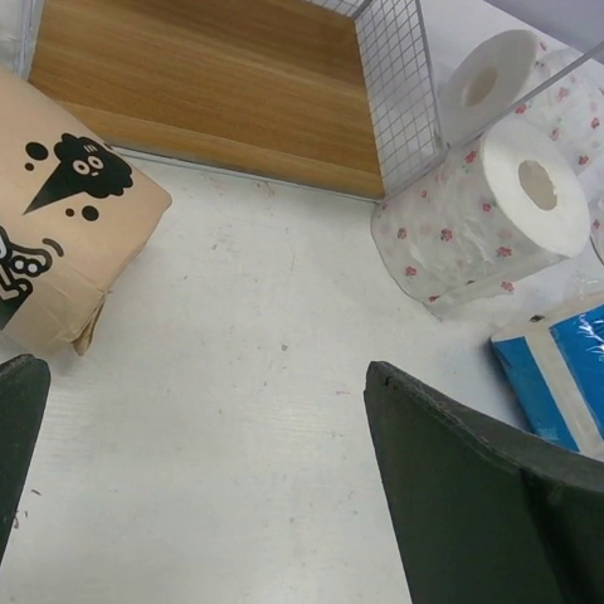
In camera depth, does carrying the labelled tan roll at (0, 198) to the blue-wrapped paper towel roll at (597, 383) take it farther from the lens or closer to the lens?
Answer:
farther
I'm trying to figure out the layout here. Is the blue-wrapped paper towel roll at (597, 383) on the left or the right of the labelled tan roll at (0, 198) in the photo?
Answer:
right
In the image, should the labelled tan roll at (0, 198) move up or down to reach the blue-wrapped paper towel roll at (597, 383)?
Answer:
down
